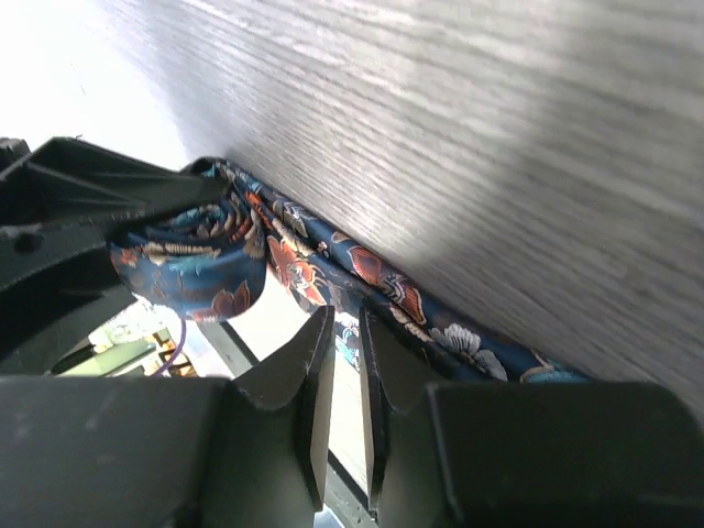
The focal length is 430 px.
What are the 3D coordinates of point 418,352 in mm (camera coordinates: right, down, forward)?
(19, 26, 126)

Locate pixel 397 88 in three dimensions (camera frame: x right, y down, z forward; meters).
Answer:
(0.010, -0.039, 0.095)

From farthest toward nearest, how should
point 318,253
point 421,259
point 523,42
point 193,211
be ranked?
point 193,211 > point 318,253 > point 421,259 > point 523,42

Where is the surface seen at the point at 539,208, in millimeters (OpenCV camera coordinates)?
(35, -10, 81)

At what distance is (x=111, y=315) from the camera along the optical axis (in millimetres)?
189

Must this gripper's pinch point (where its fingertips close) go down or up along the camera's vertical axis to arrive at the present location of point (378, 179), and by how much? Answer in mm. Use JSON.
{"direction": "up", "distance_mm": 40}

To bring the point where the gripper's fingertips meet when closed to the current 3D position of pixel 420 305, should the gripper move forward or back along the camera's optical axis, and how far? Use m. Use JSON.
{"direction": "back", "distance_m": 0.028}

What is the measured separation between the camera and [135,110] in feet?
0.973

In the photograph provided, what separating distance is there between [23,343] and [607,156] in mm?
195

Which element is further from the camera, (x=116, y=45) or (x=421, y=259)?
(x=116, y=45)

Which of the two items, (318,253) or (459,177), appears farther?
(318,253)

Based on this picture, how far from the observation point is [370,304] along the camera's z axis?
0.451ft

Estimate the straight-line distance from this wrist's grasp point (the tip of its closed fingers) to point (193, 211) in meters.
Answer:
0.080

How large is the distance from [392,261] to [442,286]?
0.77 inches

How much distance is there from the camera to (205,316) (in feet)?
0.593

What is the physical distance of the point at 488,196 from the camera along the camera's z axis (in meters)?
0.089

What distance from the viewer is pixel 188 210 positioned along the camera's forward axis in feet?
0.595

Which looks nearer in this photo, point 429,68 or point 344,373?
point 429,68

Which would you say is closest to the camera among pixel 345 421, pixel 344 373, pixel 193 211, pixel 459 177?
pixel 459 177

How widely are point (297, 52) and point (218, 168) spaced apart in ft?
0.307

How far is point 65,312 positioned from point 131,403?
0.557 feet

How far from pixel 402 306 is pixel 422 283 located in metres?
0.011

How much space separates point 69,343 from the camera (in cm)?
17.9

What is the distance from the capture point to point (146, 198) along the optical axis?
0.590 ft

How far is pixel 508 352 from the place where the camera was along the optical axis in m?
0.103

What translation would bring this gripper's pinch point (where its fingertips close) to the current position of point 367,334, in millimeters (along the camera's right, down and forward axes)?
(7, 1, -35)
